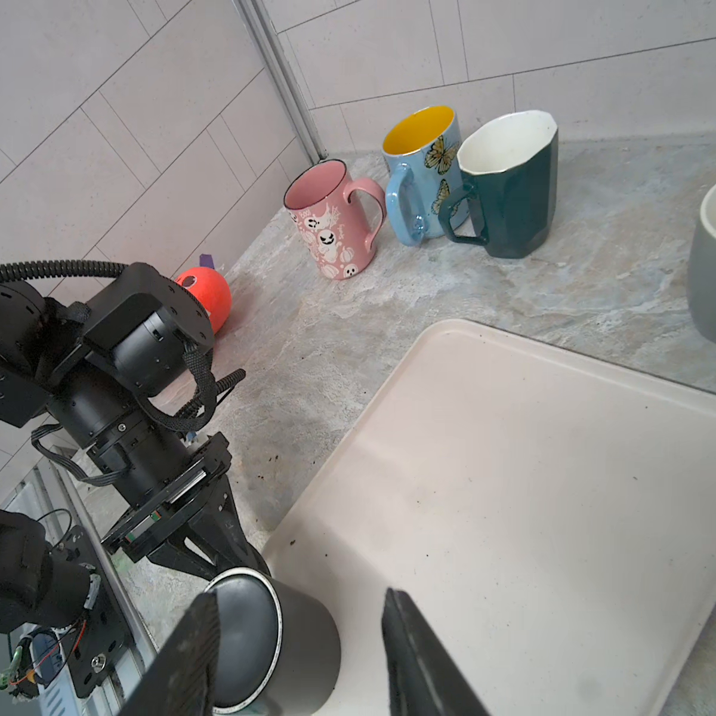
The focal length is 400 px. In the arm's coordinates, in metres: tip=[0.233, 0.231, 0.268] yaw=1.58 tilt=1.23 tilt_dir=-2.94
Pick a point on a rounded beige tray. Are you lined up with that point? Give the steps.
Rounded beige tray: pixel (536, 485)
Spot straight below the gripper: (472, 706)
Error right in the image ≈ 0.084 m
Error up in the image ≈ 0.125 m
Image right, in the arm's axes = (cos(yaw), sin(yaw)) = (cos(1.58), sin(1.58)) = (-0.009, 1.000)
Image up, in the arm's axes = (-sin(yaw), cos(yaw)) = (-1.000, -0.009)
Move = error right × image right + error up × image up = 0.084 × (-0.009, 1.000) + 0.125 × (-1.000, -0.009) = (-0.126, 0.083) m
Target = tip + move = (0.233, 0.231) + (-0.126, 0.083) = (0.107, 0.314) m
Distance to move = √((-0.126)² + 0.083²) = 0.151 m
Lined up (within 0.02 m)? 0.151 ≥ 0.02, so no
